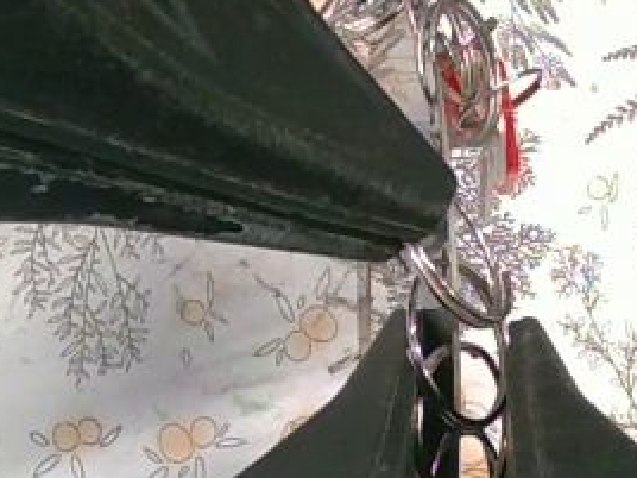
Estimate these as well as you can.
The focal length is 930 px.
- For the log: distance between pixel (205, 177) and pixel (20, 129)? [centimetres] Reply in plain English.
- Roughly 1.7 centimeters in a straight line.
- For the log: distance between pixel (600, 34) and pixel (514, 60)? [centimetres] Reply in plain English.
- Roughly 3.0 centimeters in a straight line.
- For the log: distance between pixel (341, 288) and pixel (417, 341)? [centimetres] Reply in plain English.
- Roughly 17.9 centimeters in a straight line.
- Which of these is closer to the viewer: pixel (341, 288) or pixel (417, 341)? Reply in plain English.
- Pixel (417, 341), it seems.
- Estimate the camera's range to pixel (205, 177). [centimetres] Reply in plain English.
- 9.0 centimeters from the camera.
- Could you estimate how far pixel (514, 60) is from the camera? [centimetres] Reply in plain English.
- Around 30.1 centimeters.
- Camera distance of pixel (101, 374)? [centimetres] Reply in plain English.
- Roughly 32.4 centimeters.
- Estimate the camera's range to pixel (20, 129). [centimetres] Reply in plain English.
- Close to 7.9 centimeters.
